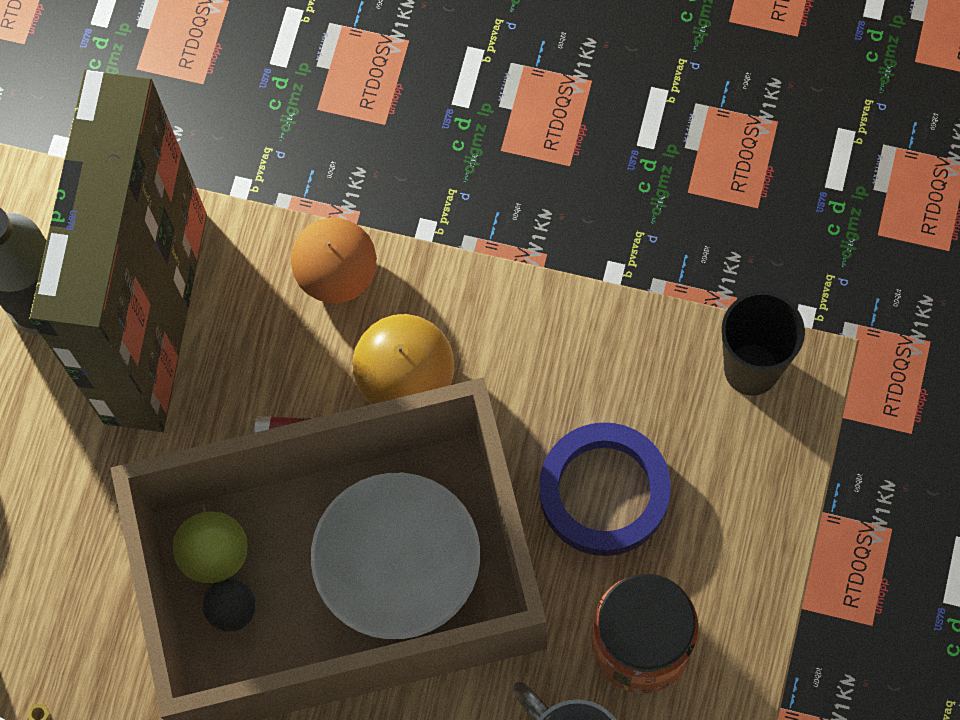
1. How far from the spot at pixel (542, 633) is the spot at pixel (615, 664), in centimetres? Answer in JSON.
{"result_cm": 6}
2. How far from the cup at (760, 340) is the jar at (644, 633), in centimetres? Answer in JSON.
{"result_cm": 30}
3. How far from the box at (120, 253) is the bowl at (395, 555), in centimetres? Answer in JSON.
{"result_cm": 36}
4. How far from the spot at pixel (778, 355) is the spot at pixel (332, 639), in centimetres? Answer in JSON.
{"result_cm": 44}
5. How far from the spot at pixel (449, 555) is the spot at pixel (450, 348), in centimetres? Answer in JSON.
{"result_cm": 17}
